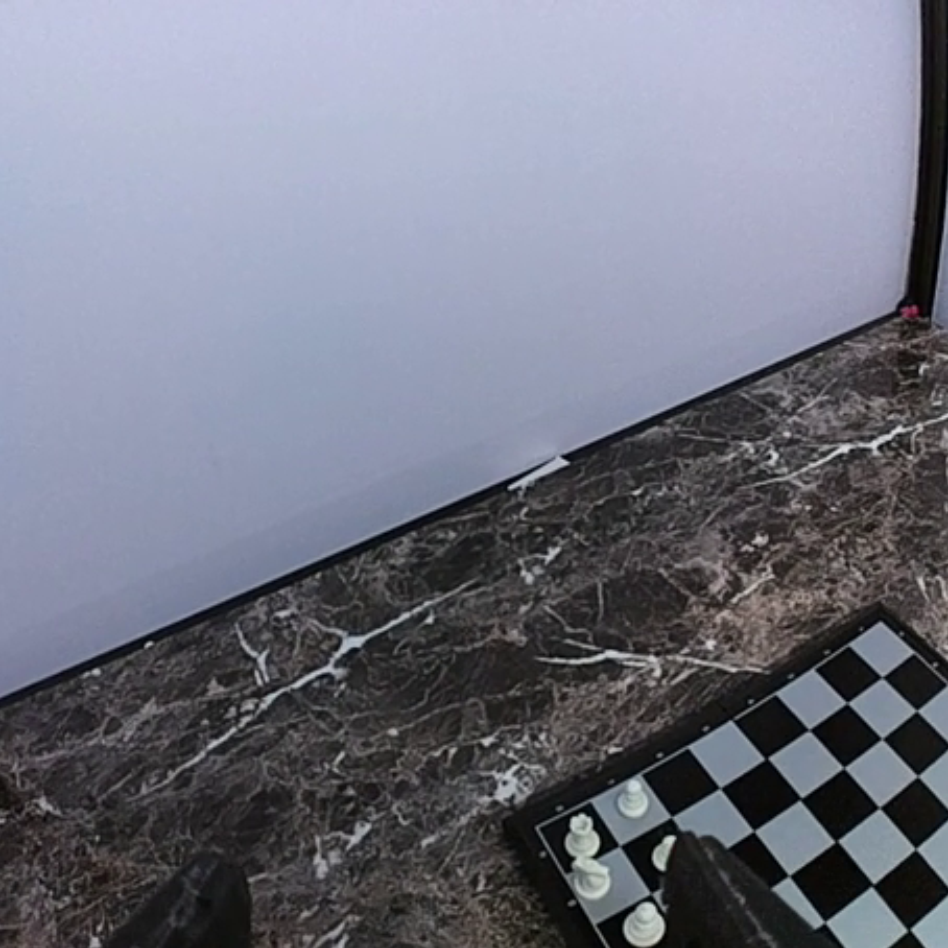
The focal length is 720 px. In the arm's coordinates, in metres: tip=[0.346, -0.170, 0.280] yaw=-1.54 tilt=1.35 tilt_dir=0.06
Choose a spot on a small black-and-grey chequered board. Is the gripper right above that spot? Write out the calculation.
Small black-and-grey chequered board: at (861, 777)
Spot straight below the gripper: below the picture
Gap right in the picture ≈ 0.184 m
Gap up in the picture ≈ 0.126 m
Picture right, in the arm's axes = (cos(yaw), sin(yaw)) = (cos(-1.54), sin(-1.54)) = (0.031, -1.000)
Picture up, in the arm's axes = (-sin(yaw), cos(yaw)) = (1.000, 0.031)
Move = gap right × picture right + gap up × picture up = 0.184 × (0.031, -1.000) + 0.126 × (1.000, 0.031) = (0.132, -0.180) m
Target = tip + move = (0.346, -0.170) + (0.132, -0.180) = (0.478, -0.350) m
Distance to move = √(0.132² + (-0.180)²) = 0.223 m
Lined up (within 0.02 m)? 0.223 ≥ 0.02, so no
